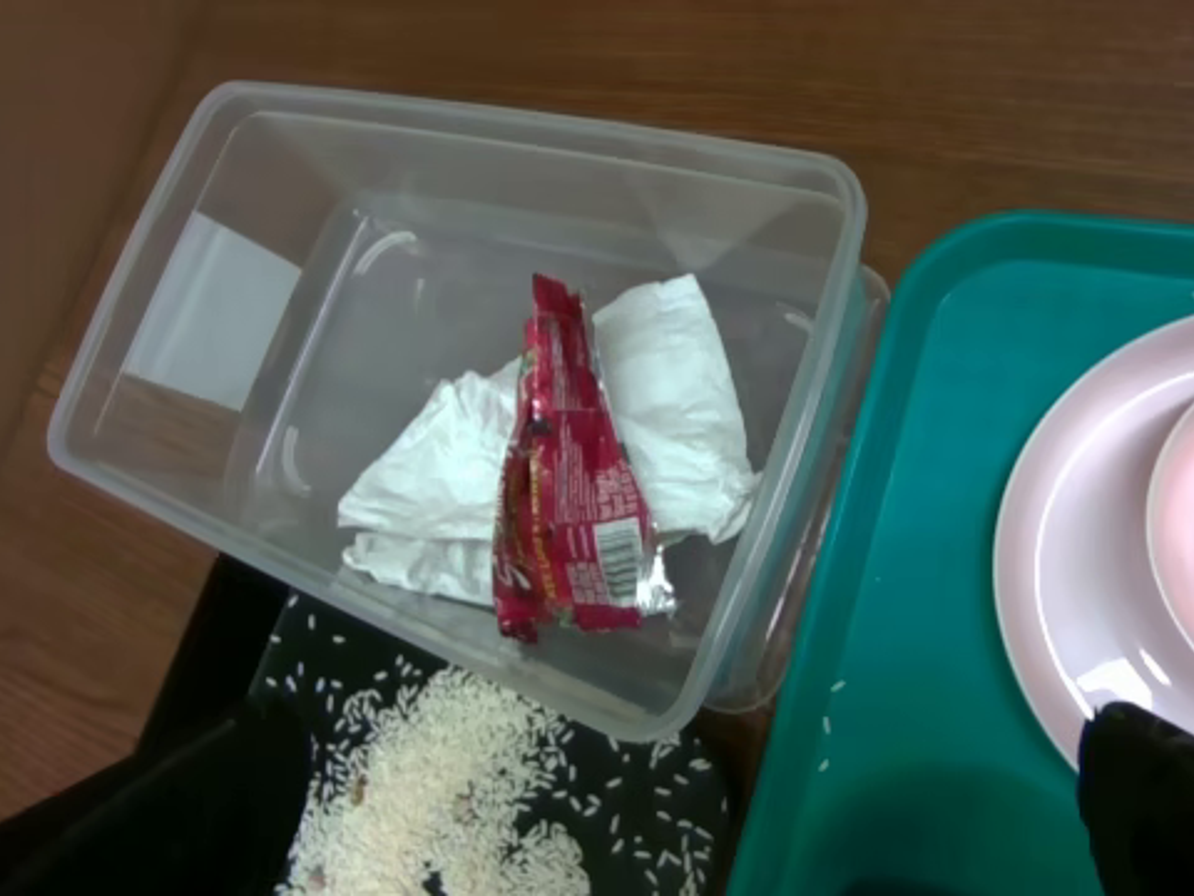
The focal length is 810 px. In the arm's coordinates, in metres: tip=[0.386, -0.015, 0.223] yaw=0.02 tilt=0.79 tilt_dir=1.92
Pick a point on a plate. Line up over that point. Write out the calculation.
Plate: at (1098, 648)
Going straight down, the gripper lands at: (884, 702)
Gap right in the picture ~ 0.073 m
Gap up in the picture ~ 0.018 m
Picture right, in the arm's axes = (cos(yaw), sin(yaw)) = (cos(0.02), sin(0.02)) = (1.000, 0.020)
Picture up, in the arm's axes = (-sin(yaw), cos(yaw)) = (-0.020, 1.000)
Move = gap right * picture right + gap up * picture up = 0.073 * (1.000, 0.020) + 0.018 * (-0.020, 1.000) = (0.073, 0.019) m
Goal = tip + move = (0.386, -0.015) + (0.073, 0.019) = (0.459, 0.004) m
Length of the move = sqrt(0.073**2 + 0.019**2) = 0.075 m
Lined up before the move (within 0.02 m)? 0.075 >= 0.02, so no
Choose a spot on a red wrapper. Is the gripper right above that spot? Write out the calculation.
Red wrapper: at (573, 546)
Going straight down, the gripper lands at: (884, 702)
Gap right in the picture ~ -0.105 m
Gap up in the picture ~ 0.054 m
Picture right, in the arm's axes = (cos(yaw), sin(yaw)) = (cos(0.02), sin(0.02)) = (1.000, 0.020)
Picture up, in the arm's axes = (-sin(yaw), cos(yaw)) = (-0.020, 1.000)
Move = gap right * picture right + gap up * picture up = -0.105 * (1.000, 0.020) + 0.054 * (-0.020, 1.000) = (-0.106, 0.052) m
Goal = tip + move = (0.386, -0.015) + (-0.106, 0.052) = (0.280, 0.037) m
Length of the move = sqrt((-0.106)**2 + 0.052**2) = 0.118 m
Lined up (within 0.02 m)? 0.118 >= 0.02, so no
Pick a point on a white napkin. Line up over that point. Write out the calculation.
White napkin: at (424, 496)
Going straight down, the gripper lands at: (884, 702)
Gap right in the picture ~ -0.167 m
Gap up in the picture ~ 0.075 m
Picture right, in the arm's axes = (cos(yaw), sin(yaw)) = (cos(0.02), sin(0.02)) = (1.000, 0.020)
Picture up, in the arm's axes = (-sin(yaw), cos(yaw)) = (-0.020, 1.000)
Move = gap right * picture right + gap up * picture up = -0.167 * (1.000, 0.020) + 0.075 * (-0.020, 1.000) = (-0.169, 0.072) m
Goal = tip + move = (0.386, -0.015) + (-0.169, 0.072) = (0.217, 0.057) m
Length of the move = sqrt((-0.169)**2 + 0.072**2) = 0.184 m
Lined up before the move (within 0.02 m)? 0.184 >= 0.02, so no
